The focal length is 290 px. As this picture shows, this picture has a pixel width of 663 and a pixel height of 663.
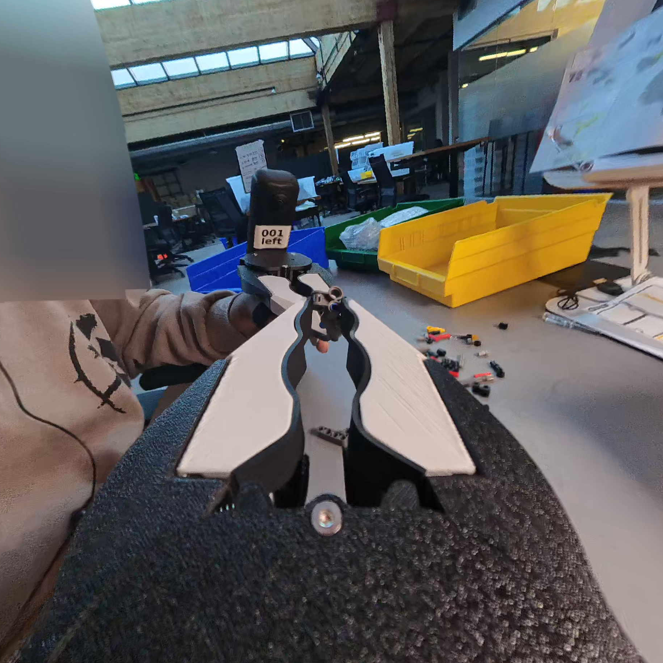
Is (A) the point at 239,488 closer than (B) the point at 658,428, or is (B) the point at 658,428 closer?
(A) the point at 239,488

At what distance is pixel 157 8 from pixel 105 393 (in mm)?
6099

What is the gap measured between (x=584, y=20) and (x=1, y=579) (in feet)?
20.460

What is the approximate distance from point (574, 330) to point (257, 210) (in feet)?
1.220

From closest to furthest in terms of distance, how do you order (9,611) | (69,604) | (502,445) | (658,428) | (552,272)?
(69,604), (502,445), (9,611), (658,428), (552,272)

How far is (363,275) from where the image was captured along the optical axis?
0.660 m

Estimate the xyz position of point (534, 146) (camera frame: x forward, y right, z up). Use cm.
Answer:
(427.3, 298.2, 272.9)

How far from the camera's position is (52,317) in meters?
0.255

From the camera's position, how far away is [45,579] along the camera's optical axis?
0.183 metres

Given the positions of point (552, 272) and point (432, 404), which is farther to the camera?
point (552, 272)

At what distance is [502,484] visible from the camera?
0.061 m

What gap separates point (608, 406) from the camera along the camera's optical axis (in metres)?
0.237

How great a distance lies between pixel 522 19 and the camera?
4077mm

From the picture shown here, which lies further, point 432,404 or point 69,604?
point 432,404

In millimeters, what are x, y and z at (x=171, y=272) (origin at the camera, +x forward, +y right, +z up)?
(4884, -2706, 999)

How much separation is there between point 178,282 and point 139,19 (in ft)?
11.621

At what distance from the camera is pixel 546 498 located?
2.32 inches

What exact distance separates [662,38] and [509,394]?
0.340m

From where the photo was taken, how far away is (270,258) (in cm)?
30.9

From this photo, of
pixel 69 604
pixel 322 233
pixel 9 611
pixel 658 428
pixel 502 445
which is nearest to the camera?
pixel 69 604

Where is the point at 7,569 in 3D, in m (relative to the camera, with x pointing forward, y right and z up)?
(0.168, -0.187, -0.137)

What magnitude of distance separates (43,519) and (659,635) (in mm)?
339

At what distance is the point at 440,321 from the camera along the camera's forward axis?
410mm
